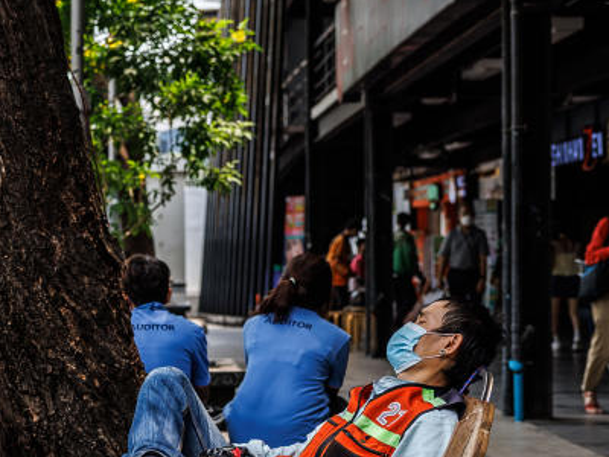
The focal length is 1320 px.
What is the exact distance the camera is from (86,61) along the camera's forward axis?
13.3m

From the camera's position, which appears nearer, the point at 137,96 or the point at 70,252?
the point at 70,252

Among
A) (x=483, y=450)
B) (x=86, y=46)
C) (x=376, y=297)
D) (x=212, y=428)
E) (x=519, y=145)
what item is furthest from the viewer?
(x=376, y=297)

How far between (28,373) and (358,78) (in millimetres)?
12352

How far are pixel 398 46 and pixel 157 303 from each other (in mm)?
7702

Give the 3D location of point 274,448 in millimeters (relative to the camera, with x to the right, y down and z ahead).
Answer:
(-108, 813, 4852)

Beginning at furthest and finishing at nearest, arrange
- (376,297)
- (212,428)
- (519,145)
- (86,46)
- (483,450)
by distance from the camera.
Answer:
1. (376,297)
2. (86,46)
3. (519,145)
4. (212,428)
5. (483,450)

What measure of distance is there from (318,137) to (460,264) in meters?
6.79

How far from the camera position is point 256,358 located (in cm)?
530

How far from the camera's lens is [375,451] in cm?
363

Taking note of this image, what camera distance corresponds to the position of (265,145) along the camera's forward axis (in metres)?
26.7

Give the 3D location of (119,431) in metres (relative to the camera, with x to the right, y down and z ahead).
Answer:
(-0.63, 0.70, 4.48)

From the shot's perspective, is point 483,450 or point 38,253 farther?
point 38,253

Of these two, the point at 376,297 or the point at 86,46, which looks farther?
the point at 376,297

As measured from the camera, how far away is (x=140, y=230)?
51.7ft

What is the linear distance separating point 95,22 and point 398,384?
1026 cm

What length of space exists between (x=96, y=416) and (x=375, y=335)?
42.0 feet

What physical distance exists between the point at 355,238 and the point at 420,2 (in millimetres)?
9845

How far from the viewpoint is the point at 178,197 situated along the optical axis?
35.0 meters

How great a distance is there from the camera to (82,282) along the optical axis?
447 centimetres

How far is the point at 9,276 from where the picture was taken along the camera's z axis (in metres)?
4.36

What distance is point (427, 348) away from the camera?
3661mm

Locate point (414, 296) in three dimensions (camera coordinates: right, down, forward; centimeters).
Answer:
(153, 95, 1872)
